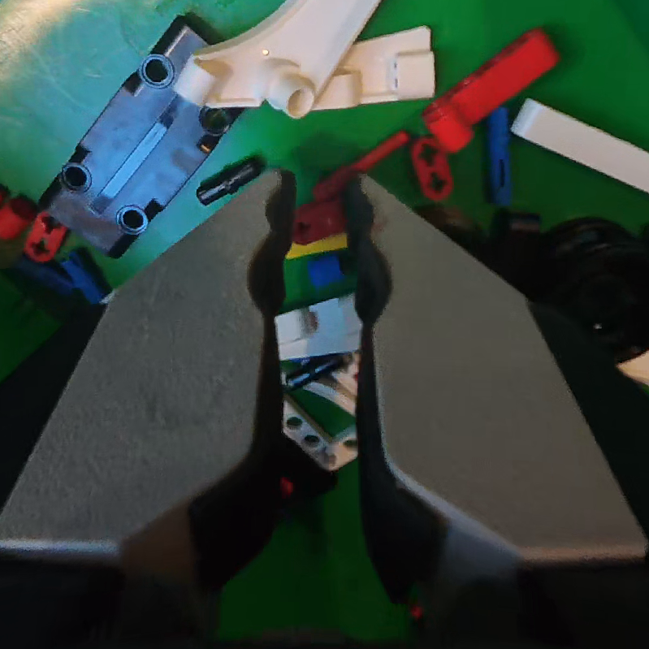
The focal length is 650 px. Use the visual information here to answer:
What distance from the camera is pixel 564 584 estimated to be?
0.214ft

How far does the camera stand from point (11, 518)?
0.229 ft

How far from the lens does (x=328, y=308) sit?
16.7 cm

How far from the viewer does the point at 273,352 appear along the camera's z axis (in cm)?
9.0

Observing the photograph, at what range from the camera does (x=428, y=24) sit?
137 mm

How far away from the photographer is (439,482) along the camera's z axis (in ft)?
0.24
